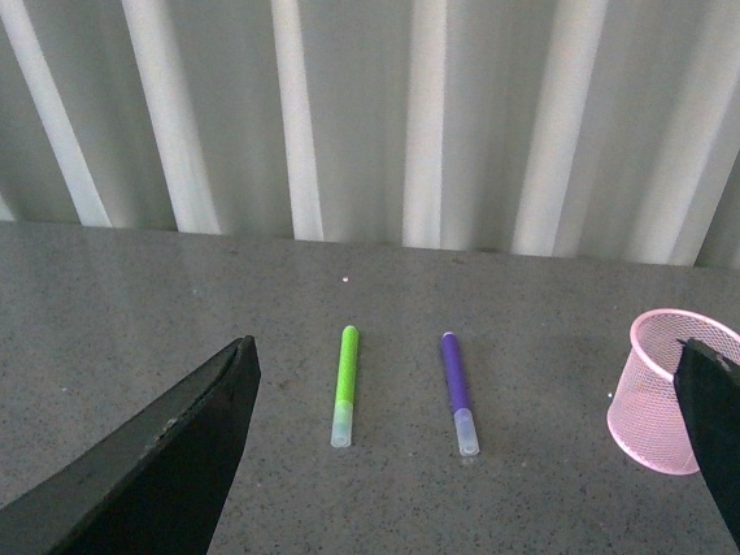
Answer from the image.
How far must the end effector travel sideways and vertically to aim directly at the green marker at pixel (344, 395) in inches?

Left: 2.7 inches, then down: 10.2 inches

how far ahead along the gripper direction is the green marker at pixel (344, 395)
I need it in inches.

9.6 inches

